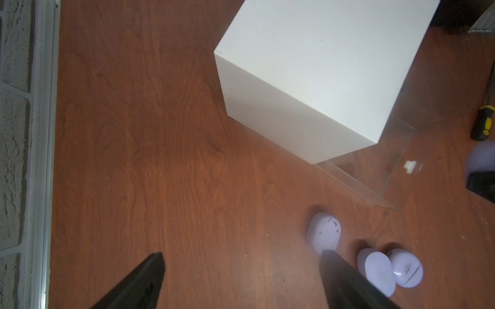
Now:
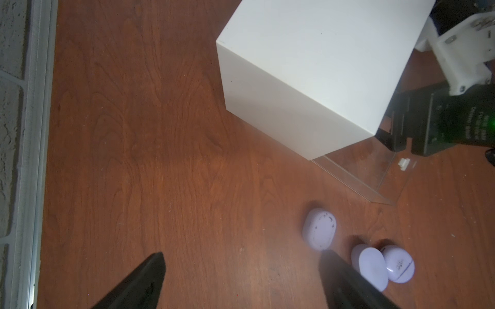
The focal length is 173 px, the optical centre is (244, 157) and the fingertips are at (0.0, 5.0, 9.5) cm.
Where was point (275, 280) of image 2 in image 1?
[280, 285]
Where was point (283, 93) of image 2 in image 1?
[283, 102]
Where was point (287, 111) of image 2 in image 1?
[288, 119]
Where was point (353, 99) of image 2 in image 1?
[354, 107]
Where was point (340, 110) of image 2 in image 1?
[340, 118]
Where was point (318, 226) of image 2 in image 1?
[322, 231]
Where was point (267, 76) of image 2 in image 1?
[266, 85]
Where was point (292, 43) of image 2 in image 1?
[290, 51]
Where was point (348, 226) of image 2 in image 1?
[353, 230]
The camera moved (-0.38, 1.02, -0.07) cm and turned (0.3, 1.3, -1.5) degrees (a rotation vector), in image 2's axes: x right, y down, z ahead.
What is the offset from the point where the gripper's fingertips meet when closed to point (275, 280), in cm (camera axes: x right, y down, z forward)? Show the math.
Match in image 1: (280, 285)
Lens distortion: small
Corrected for the turn = (280, 285) rotated by (-0.3, -1.3, 1.5) degrees = (273, 287)
Shift in y = 287 - 280 = 7 px, too small to triangulate
Depth ≈ 27.1 cm
Right of the camera ≈ 4.9 cm
Down from the camera ≈ 18.1 cm
Offset = (right, down, depth) - fingertips = (4.9, 18.1, 27.1) - (0.0, 5.0, 9.5) = (4.9, 13.1, 17.6) cm
Is that point where the fingertips would close? no
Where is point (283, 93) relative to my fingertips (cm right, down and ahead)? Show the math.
Match in image 1: (283, 102)
Lens distortion: small, but non-square pixels can throw off triangulation
Depth ≈ 17.5 cm
Right of the camera ≈ 4.0 cm
Down from the camera ≈ -6.0 cm
Offset = (right, down, depth) - fingertips = (4.0, -6.0, 17.5) - (0.0, 5.0, 9.5) = (4.0, -11.0, 8.0) cm
Is that point where the fingertips would close? no
